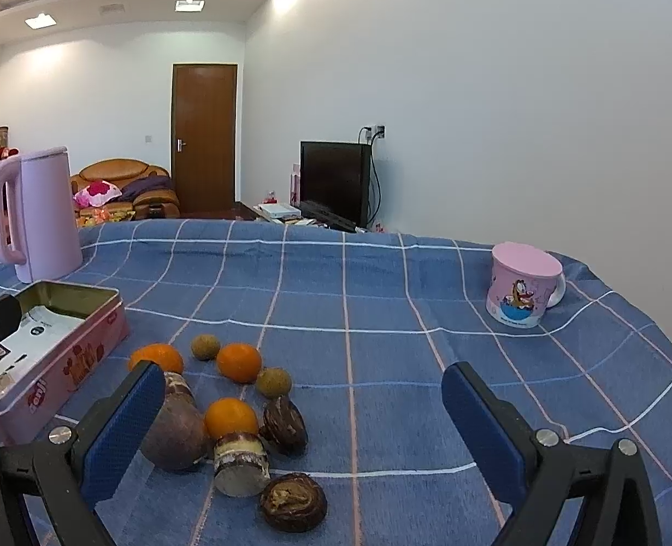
Work out how far the spot at pixel column 279, row 246 is from the spot at pixel column 549, row 60. (Unit: cm) Digits only.
Answer: 112.2
camera to the spot at pixel column 518, row 34 distance pls
(Unit: cm) Digits only.
Answer: 86.7
Would you say the spot at pixel column 128, row 71 sits under 200 centimeters away from the camera? Write 1 for yes and 0 for no.
Answer: 0
is the camera less than 9 centimeters away from the spot at pixel column 238, row 540
Write 1 for yes and 0 for no.
Answer: 0
camera to the spot at pixel column 549, row 60 longer than camera to the spot at pixel column 102, row 297? Write 1 for yes and 0 for no.
Answer: 1
Distance, the spot at pixel column 518, row 34 to the spot at pixel column 238, row 540 in cm? Digits only.
Answer: 145.4
checking depth order, the spot at pixel column 279, row 246 or the spot at pixel column 401, row 6 nearer the camera?
Answer: spot at pixel column 279, row 246
